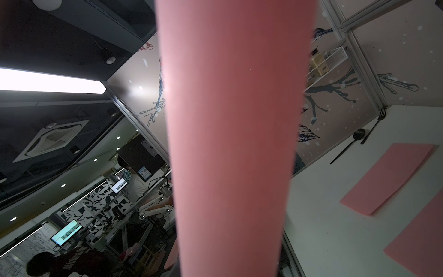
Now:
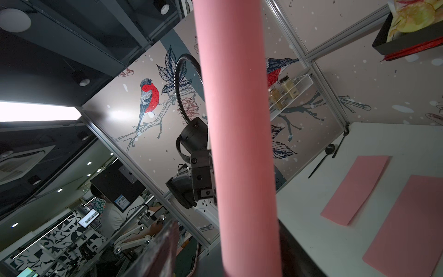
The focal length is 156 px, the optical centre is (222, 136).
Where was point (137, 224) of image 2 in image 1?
[158, 194]
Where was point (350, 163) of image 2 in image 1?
[382, 151]
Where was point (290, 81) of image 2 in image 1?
[320, 55]
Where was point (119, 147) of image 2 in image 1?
[141, 122]
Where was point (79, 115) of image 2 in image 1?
[105, 89]
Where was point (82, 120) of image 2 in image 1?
[107, 94]
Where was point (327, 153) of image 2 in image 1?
[355, 138]
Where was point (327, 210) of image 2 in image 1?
[349, 198]
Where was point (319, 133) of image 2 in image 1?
[348, 117]
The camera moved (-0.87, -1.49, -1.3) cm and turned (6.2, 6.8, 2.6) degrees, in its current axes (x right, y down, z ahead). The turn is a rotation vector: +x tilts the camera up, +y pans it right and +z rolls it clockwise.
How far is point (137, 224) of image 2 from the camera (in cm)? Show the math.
In image 1: (158, 194)
Lens distortion: small, but non-square pixels can throw off triangulation
Depth by eye ≈ 94.5 cm
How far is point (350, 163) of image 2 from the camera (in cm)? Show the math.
In image 1: (382, 151)
Lens distortion: small
Corrected for the turn = (382, 151) rotated by (-6.2, -6.8, -2.6) degrees = (350, 160)
Parallax in y = 160 - 163 = -3 px, too small to triangulate
Depth by eye ≈ 65.2 cm
